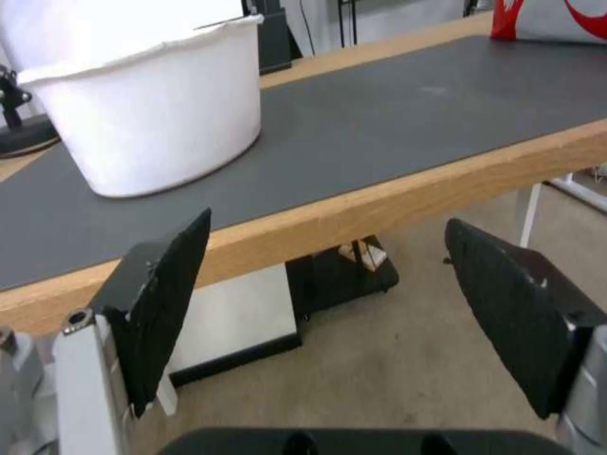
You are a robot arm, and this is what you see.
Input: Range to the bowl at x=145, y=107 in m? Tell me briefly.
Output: Depth: 0.252 m.
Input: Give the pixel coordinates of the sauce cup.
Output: This image doesn't seem to have a sauce cup in it.
